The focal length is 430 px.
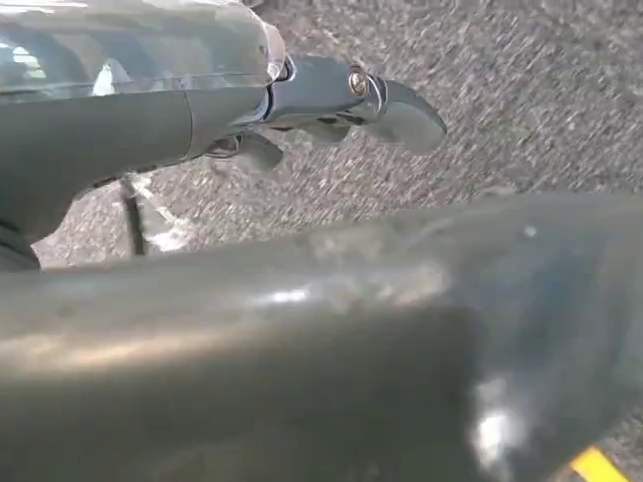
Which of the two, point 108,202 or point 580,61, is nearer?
point 580,61

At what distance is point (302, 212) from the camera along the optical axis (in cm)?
51.6

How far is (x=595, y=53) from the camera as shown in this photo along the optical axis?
1.231 feet

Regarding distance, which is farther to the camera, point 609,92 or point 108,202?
point 108,202

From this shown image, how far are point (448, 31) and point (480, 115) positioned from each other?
0.093m

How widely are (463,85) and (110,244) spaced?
1.802 ft

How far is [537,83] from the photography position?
0.397 m

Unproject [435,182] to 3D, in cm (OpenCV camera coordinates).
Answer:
(11.9, -6.1, 44.4)

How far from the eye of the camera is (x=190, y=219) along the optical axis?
1.944 feet

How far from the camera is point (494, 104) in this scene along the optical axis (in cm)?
41.5

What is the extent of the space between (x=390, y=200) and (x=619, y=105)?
225 millimetres

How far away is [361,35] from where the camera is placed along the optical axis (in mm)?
471

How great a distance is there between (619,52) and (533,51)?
70mm

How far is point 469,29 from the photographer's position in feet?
1.382

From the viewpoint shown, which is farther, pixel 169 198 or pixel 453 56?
pixel 169 198

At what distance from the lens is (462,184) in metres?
0.433

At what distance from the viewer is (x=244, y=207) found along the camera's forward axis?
55.2 centimetres

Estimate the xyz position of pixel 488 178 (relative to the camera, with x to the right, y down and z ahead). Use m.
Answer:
(0.166, -0.062, 0.421)

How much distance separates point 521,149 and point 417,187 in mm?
107

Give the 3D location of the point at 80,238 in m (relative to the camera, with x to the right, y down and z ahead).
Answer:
(-0.384, -0.004, 0.697)

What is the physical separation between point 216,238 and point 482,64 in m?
0.377
